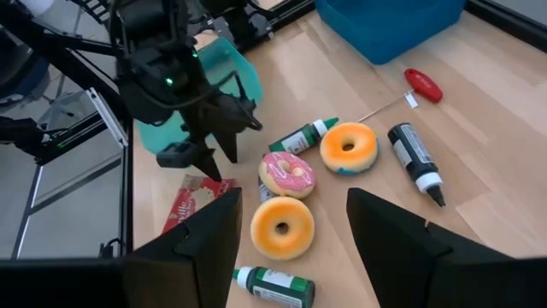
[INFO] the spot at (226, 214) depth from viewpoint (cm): 8.1
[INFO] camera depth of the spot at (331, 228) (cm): 37.5
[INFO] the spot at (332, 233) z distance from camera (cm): 37.0
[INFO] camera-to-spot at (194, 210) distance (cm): 47.4
